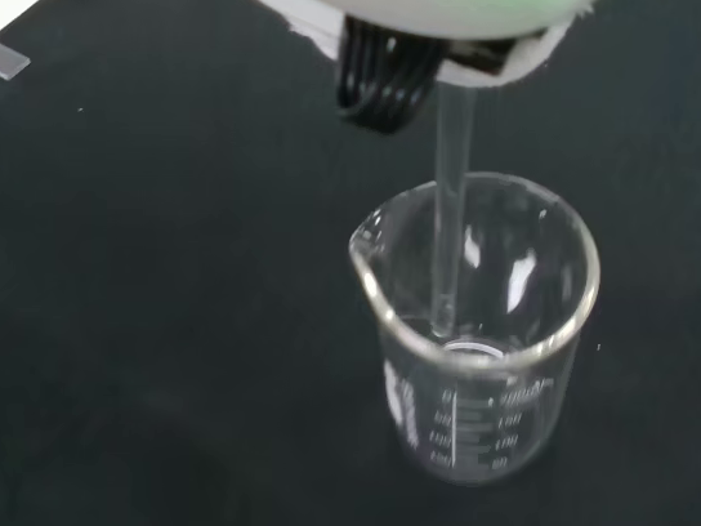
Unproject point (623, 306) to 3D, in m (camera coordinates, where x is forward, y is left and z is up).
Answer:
(0.328, -0.113, -0.018)

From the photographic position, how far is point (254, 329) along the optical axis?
0.340 m

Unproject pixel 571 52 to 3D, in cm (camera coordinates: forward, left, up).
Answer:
(42.3, -11.9, 11.3)

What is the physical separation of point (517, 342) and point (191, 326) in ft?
0.464

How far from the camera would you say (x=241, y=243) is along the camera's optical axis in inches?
14.52

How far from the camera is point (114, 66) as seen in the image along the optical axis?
0.454m

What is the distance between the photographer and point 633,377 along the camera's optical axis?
0.309 meters

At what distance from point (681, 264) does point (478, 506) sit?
5.45 inches

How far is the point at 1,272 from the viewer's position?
0.373 m

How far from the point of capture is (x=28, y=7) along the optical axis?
49.7 centimetres

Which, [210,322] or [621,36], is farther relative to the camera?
[621,36]

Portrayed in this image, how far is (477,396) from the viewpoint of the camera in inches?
9.04

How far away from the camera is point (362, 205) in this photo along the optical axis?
37.4 cm

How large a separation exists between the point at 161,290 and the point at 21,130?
0.476 feet

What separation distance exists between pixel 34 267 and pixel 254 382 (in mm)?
127

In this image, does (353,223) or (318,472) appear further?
(353,223)

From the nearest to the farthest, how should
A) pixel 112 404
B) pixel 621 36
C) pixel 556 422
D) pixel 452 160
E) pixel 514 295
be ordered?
pixel 514 295 → pixel 556 422 → pixel 112 404 → pixel 452 160 → pixel 621 36
